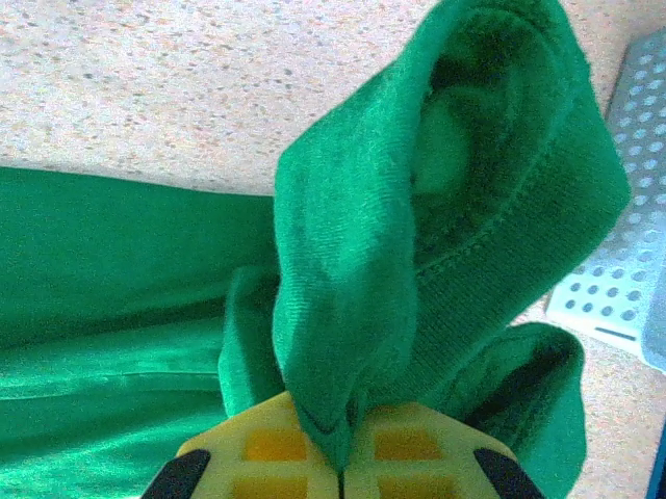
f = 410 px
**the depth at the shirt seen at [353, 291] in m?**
It's roughly 0.071 m from the lens.

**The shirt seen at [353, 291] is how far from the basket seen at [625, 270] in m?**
Straight line: 0.307 m.

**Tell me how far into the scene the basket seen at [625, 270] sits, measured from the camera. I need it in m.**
The basket seen at [625, 270] sits about 0.295 m away.

